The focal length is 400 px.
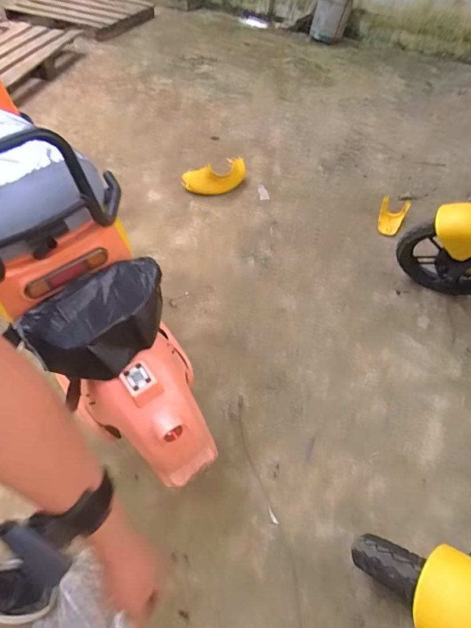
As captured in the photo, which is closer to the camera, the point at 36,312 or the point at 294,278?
the point at 36,312

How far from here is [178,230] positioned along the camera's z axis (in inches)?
65.43

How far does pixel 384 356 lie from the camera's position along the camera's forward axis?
1310 millimetres

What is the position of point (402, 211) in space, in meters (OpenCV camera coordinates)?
(0.736, -0.452, 1.750)

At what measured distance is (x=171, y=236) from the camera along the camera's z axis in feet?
5.38

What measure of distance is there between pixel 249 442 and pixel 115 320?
0.58m

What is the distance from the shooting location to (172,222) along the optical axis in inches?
66.41

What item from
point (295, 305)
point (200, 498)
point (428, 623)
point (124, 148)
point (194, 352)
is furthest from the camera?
point (124, 148)

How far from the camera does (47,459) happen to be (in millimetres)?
329

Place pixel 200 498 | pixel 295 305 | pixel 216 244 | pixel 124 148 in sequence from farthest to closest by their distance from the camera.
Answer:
pixel 124 148 > pixel 216 244 > pixel 295 305 > pixel 200 498

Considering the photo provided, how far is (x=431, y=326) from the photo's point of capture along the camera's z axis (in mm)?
1415

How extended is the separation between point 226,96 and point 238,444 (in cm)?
225.2

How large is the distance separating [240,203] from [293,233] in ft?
1.00

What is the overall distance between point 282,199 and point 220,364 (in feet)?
3.11

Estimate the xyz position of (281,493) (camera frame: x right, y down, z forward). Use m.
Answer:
(0.118, 0.458, 1.017)

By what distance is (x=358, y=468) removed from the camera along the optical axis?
107.7 cm

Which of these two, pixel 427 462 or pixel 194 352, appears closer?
pixel 427 462

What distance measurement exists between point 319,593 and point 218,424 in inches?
18.08

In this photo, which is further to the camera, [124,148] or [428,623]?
[124,148]

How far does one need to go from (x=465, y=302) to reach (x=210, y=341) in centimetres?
94.9

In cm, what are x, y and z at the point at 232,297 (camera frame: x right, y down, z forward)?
(-1.2, -6.2, 145.9)

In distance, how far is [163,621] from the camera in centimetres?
85.3

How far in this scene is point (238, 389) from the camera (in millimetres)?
1213
